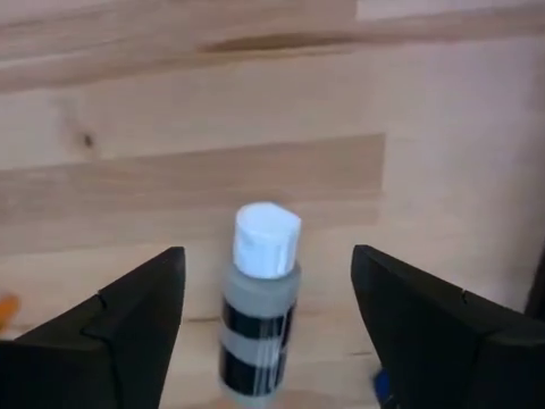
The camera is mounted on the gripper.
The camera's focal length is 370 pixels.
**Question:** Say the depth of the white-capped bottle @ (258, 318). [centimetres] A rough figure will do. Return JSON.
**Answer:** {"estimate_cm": 16}

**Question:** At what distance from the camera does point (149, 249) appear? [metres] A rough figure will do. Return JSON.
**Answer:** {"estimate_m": 0.18}

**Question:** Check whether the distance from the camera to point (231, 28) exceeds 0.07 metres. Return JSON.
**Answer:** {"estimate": true}

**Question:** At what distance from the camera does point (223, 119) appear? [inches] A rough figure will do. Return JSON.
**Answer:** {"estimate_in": 6}

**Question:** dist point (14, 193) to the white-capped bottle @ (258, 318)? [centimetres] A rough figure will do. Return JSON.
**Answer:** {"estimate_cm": 12}

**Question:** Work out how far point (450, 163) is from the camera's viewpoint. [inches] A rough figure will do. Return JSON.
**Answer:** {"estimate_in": 7}

